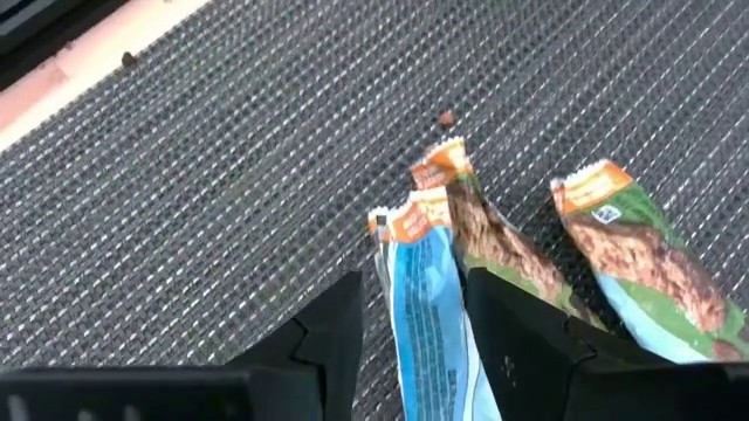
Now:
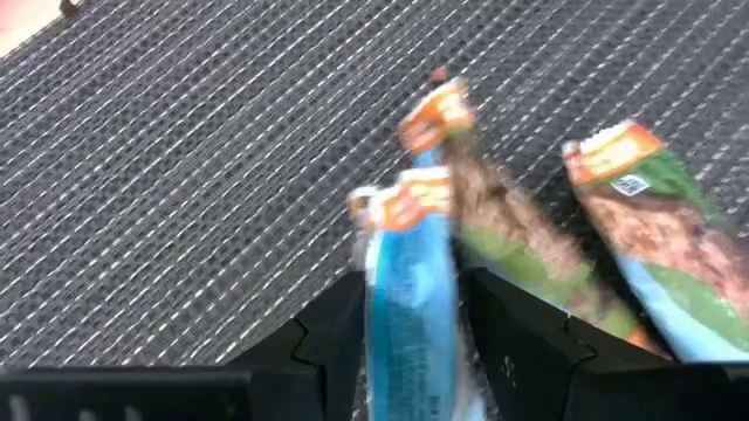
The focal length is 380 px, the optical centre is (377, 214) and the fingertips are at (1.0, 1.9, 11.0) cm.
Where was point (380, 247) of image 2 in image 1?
[396, 256]
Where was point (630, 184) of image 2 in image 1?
[606, 213]
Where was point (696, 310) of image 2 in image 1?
[661, 317]
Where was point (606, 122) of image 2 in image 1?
[588, 159]
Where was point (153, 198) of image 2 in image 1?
[202, 222]
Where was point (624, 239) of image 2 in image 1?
[601, 259]
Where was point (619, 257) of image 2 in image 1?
[597, 274]
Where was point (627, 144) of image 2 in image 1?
[604, 179]
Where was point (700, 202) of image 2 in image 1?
[663, 228]
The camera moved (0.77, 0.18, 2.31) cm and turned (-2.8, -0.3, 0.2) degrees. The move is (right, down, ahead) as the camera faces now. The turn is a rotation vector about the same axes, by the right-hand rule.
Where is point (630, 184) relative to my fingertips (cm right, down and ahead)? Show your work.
In image 1: (606, 213)
Lens distortion: small
Corrected for the turn = (606, 213) rotated by (2.8, 0.3, -0.2) degrees = (609, 194)
Shift in x = 609 - 630 = -21 px
Pixels from centre = 609 - 377 = 232 px
Depth = (focal length * move right - pixels from centre * move ahead) / shift = (380 * 0.77 - 232 * 2.31) / (-21) = (292.6 - 535.92) / (-21) = -243.32 / (-21) = 11.6 cm
Right of the camera = (x - centre x) * depth / focal length = (630 - 377) * 11.6 / 380 = 7.7 cm
Down from the camera = (y - centre y) * depth / focal length = (184 - 214) * 11.6 / 380 = -0.9 cm
From the fingertips = (right, down, depth) - fingertips = (7.7, -0.9, 11.6) - (1.0, 1.9, 11.0) = (6.7, -2.8, 0.6) cm
Is that point where the fingertips would close? no
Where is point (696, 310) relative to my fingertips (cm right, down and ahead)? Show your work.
In image 1: (661, 317)
Lens distortion: small
Corrected for the turn = (661, 317) rotated by (2.8, 0.3, -0.2) degrees = (661, 297)
Shift in x = 661 - 696 = -35 px
Pixels from centre = 661 - 377 = 284 px
Depth = (focal length * move right - pixels from centre * move ahead) / shift = (380 * 0.77 - 284 * 2.31) / (-35) = (292.6 - 656.04) / (-35) = -363.44 / (-35) = 10.4 cm
Right of the camera ≈ 8.9 cm
Down from the camera ≈ 2.7 cm
From the fingertips = (right, down, depth) - fingertips = (8.9, 2.7, 10.4) - (1.0, 1.9, 11.0) = (7.9, 0.8, -0.6) cm
Is that point where the fingertips would close? no
